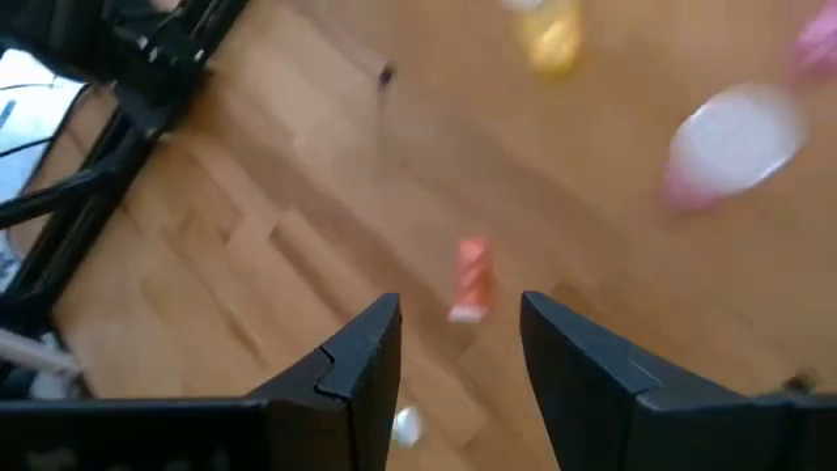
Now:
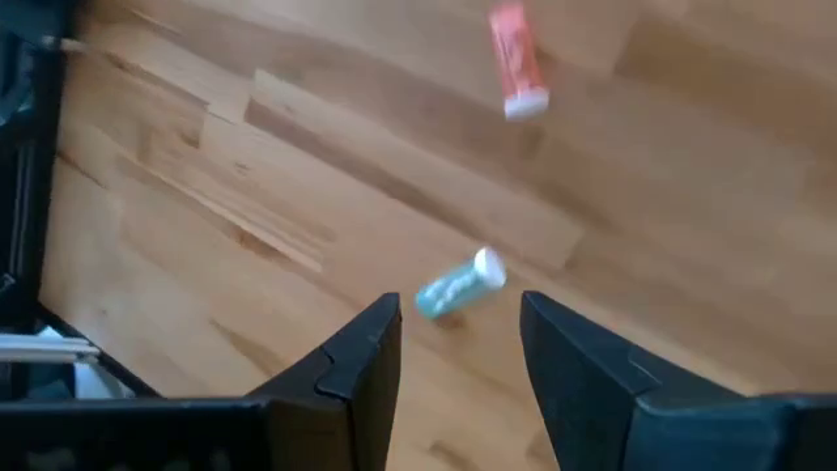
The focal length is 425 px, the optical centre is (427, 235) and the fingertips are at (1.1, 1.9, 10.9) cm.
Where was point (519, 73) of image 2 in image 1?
[467, 289]
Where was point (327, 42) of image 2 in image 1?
[346, 209]
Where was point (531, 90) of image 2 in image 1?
[473, 305]
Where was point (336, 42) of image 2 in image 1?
[352, 211]
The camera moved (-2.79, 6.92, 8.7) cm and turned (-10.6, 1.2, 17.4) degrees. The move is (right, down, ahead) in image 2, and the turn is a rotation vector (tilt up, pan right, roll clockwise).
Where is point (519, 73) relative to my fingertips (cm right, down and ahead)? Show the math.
In image 1: (467, 289)
Lens distortion: small
Without the rotation = (467, 289) rotated by (10.6, -1.2, -17.4) degrees = (460, 198)
Parallax in y = 198 - 73 = 125 px
Pixels from centre = 198 - 235 = -37 px
Depth = (focal length * move down - pixels from centre * move ahead) / parallax = (425 * 6.92 - (-37) * 8.7) / 125 = (2941 - (-321.9)) / 125 = 3262.9 / 125 = 26.1 cm
Right of the camera = (x - centre x) * depth / focal length = (519 - 427) * 26.1 / 425 = 5.6 cm
Down from the camera = (y - centre y) * depth / focal length = (73 - 235) * 26.1 / 425 = -9.9 cm
Offset = (right, down, depth) - fingertips = (5.6, -9.9, 26.1) - (1.1, 1.9, 10.9) = (4.5, -11.8, 15.2) cm
Is that point where the fingertips would close? no
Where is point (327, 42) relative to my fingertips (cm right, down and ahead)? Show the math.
In image 1: (346, 209)
Lens distortion: small
Without the rotation = (346, 209) rotated by (10.6, -1.2, -17.4) degrees = (319, 157)
Parallax in y = 157 - 42 = 115 px
Pixels from centre = 157 - 235 = -78 px
Depth = (focal length * move down - pixels from centre * move ahead) / parallax = (425 * 6.92 - (-78) * 8.7) / 115 = (2941 - (-678.6)) / 115 = 3619.6 / 115 = 31.5 cm
Right of the camera = (x - centre x) * depth / focal length = (327 - 427) * 31.5 / 425 = -7.4 cm
Down from the camera = (y - centre y) * depth / focal length = (42 - 235) * 31.5 / 425 = -14.3 cm
Offset = (right, down, depth) - fingertips = (-7.4, -14.3, 31.5) - (1.1, 1.9, 10.9) = (-8.5, -16.2, 20.6) cm
Is that point where the fingertips would close? no
